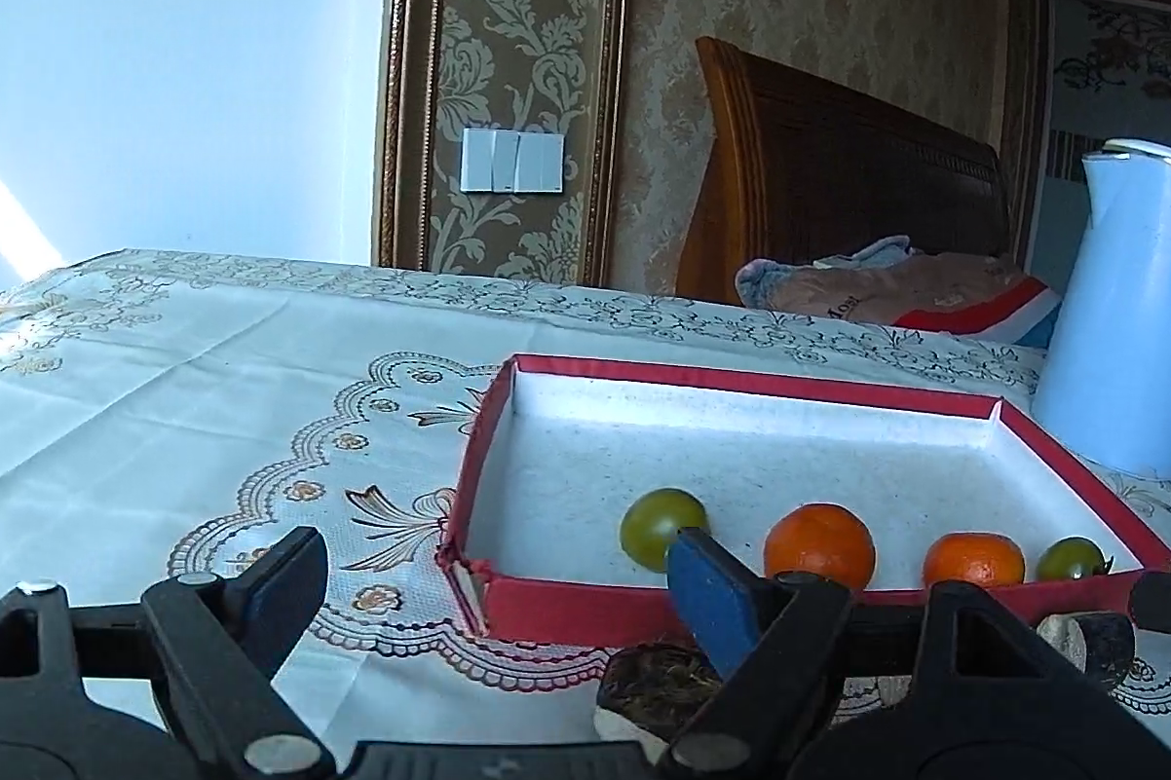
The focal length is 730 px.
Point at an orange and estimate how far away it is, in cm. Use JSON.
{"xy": [823, 540], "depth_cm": 24.2}
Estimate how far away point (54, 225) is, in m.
0.780
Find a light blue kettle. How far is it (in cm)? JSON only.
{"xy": [1120, 373], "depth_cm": 37.6}
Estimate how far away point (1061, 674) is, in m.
0.061
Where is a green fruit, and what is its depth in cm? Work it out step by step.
Pixel: (661, 514)
Endpoints: (629, 556), (690, 494)
Size in pixels = √((690 - 629)² + (556 - 494)²) = 87 px
Physical size ≈ 3.3 cm
Distance from the camera = focal length × physical size / size in pixels = 730 × 3.3 / 87 = 27.7 cm
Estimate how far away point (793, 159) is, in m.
1.326
